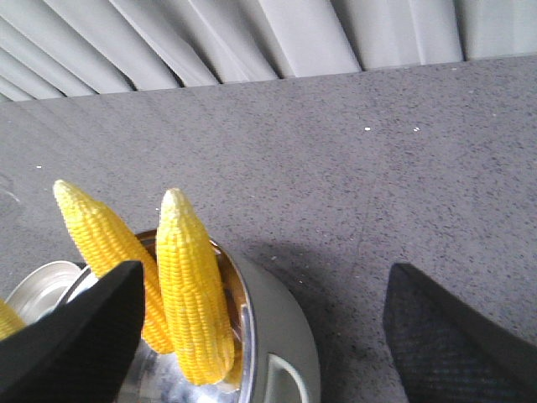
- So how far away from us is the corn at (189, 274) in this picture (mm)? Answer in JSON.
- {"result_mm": 293}
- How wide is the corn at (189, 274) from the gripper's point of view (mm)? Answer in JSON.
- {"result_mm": 43}
